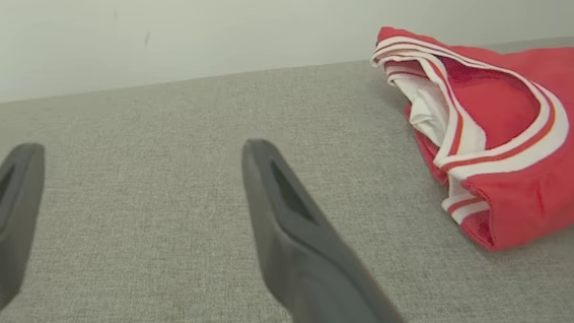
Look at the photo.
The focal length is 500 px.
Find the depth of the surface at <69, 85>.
Approximately 61.5cm.
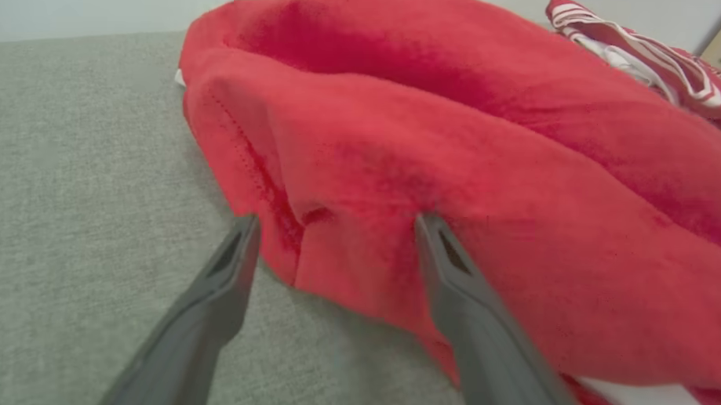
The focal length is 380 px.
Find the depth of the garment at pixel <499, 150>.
Approximately 11.4cm.
